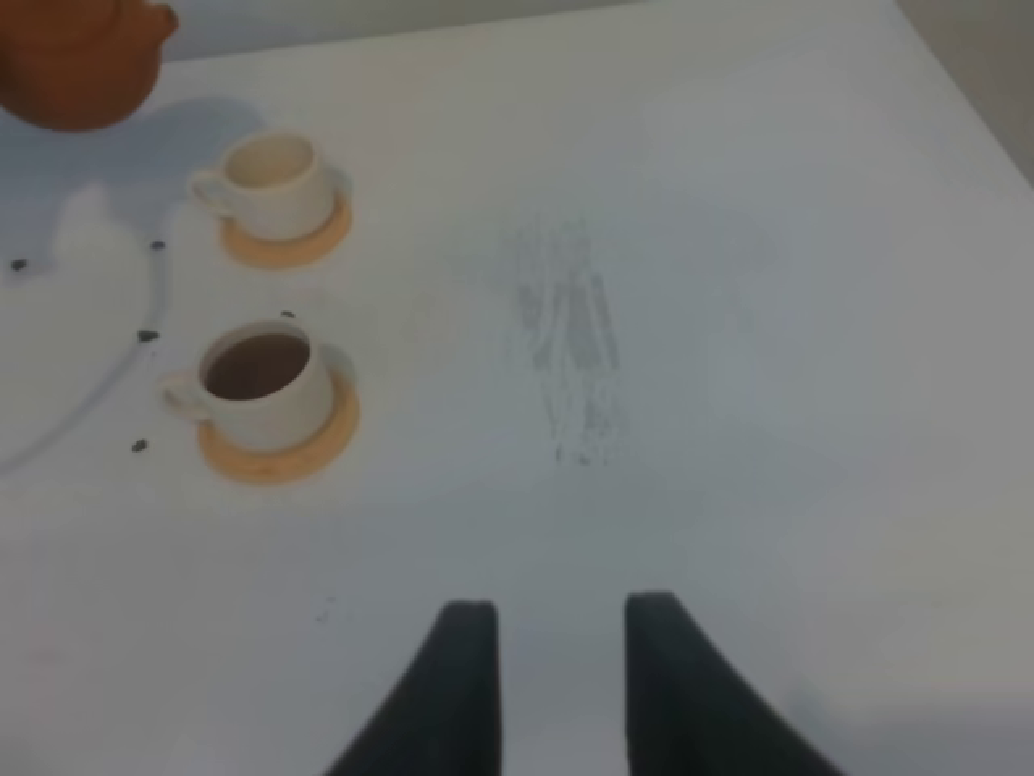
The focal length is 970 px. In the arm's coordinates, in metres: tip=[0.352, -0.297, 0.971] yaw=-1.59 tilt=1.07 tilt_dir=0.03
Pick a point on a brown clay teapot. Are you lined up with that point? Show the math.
Brown clay teapot: at (81, 60)
Where the gripper would land if lowered vertically: below the image
Gap right in the image ≈ -0.196 m
Gap up in the image ≈ 0.317 m
Image right, in the arm's axes = (cos(yaw), sin(yaw)) = (cos(-1.59), sin(-1.59)) = (-0.019, -1.000)
Image up, in the arm's axes = (-sin(yaw), cos(yaw)) = (1.000, -0.019)
Move = gap right · image right + gap up · image up = -0.196 · (-0.019, -1.000) + 0.317 · (1.000, -0.019) = (0.321, 0.190) m
Target = tip + move = (0.352, -0.297) + (0.321, 0.190) = (0.673, -0.107) m
Length of the move = √(0.321² + 0.190²) = 0.373 m
Lined up (within 0.02 m)? 0.373 ≥ 0.02, so no
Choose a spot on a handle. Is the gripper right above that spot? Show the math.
Handle: at (178, 392)
Where the gripper would land if lowered vertically: below the image
Gap right in the image ≈ -0.171 m
Gap up in the image ≈ 0.218 m
Image right, in the arm's axes = (cos(yaw), sin(yaw)) = (cos(-1.59), sin(-1.59)) = (-0.019, -1.000)
Image up, in the arm's axes = (-sin(yaw), cos(yaw)) = (1.000, -0.019)
Move = gap right · image right + gap up · image up = -0.171 · (-0.019, -1.000) + 0.218 · (1.000, -0.019) = (0.221, 0.167) m
Target = tip + move = (0.352, -0.297) + (0.221, 0.167) = (0.573, -0.130) m
Length of the move = √(0.221² + 0.167²) = 0.277 m
Lined up (within 0.02 m)? 0.277 ≥ 0.02, so no
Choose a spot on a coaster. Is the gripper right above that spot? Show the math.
Coaster: at (299, 461)
Where the gripper would land if lowered vertically: below the image
Gap right in the image ≈ -0.119 m
Gap up in the image ≈ 0.191 m
Image right, in the arm's axes = (cos(yaw), sin(yaw)) = (cos(-1.59), sin(-1.59)) = (-0.019, -1.000)
Image up, in the arm's axes = (-sin(yaw), cos(yaw)) = (1.000, -0.019)
Move = gap right · image right + gap up · image up = -0.119 · (-0.019, -1.000) + 0.191 · (1.000, -0.019) = (0.193, 0.115) m
Target = tip + move = (0.352, -0.297) + (0.193, 0.115) = (0.545, -0.182) m
Length of the move = √(0.193² + 0.115²) = 0.225 m
Lined up (within 0.02 m)? 0.225 ≥ 0.02, so no
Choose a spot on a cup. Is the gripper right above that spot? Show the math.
Cup: at (270, 185)
Where the gripper would land if lowered vertically: below the image
Gap right in the image ≈ -0.154 m
Gap up in the image ≈ 0.363 m
Image right, in the arm's axes = (cos(yaw), sin(yaw)) = (cos(-1.59), sin(-1.59)) = (-0.019, -1.000)
Image up, in the arm's axes = (-sin(yaw), cos(yaw)) = (1.000, -0.019)
Move = gap right · image right + gap up · image up = -0.154 · (-0.019, -1.000) + 0.363 · (1.000, -0.019) = (0.366, 0.147) m
Target = tip + move = (0.352, -0.297) + (0.366, 0.147) = (0.718, -0.150) m
Length of the move = √(0.366² + 0.147²) = 0.394 m
Lined up (within 0.02 m)? 0.394 ≥ 0.02, so no
